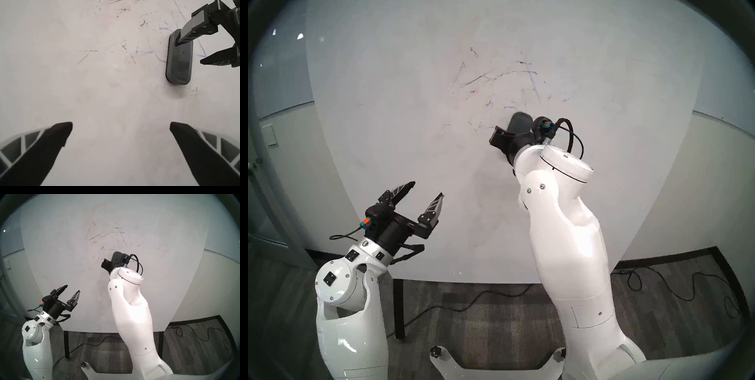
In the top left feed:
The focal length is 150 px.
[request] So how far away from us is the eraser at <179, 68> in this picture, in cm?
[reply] 31.5 cm
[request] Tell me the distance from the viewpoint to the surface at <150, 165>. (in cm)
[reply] 30.2 cm
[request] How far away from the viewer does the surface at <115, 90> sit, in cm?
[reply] 28.4 cm
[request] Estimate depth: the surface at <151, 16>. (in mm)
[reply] 325 mm
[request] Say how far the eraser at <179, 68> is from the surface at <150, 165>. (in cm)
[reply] 20.6 cm
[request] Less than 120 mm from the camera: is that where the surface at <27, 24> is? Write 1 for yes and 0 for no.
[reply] 0
